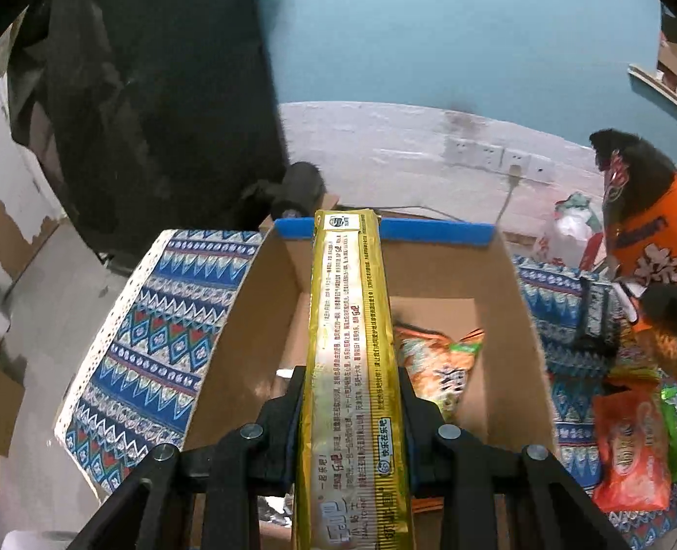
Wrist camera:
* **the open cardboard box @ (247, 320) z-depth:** 0.246 m
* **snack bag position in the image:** (440, 364)
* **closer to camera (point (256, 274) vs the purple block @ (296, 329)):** no purple block in view
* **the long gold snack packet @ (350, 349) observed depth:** 0.100 m
